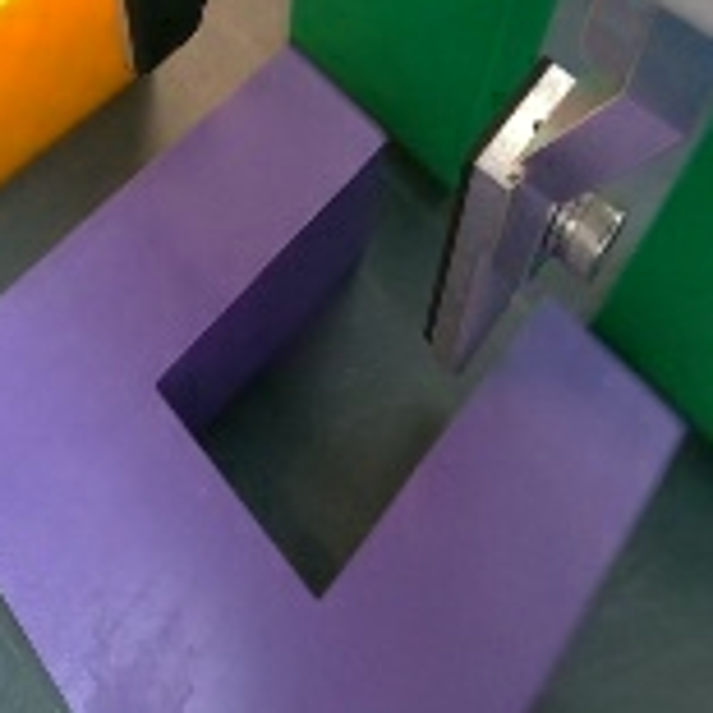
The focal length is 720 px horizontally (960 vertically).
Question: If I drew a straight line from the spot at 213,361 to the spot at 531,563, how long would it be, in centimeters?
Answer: 6.4 cm

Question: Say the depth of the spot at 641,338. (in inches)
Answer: 6.8 in

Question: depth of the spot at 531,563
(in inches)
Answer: 4.8 in

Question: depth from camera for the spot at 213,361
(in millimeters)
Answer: 140 mm

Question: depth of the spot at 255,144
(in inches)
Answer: 5.8 in

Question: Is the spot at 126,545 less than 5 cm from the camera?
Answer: No

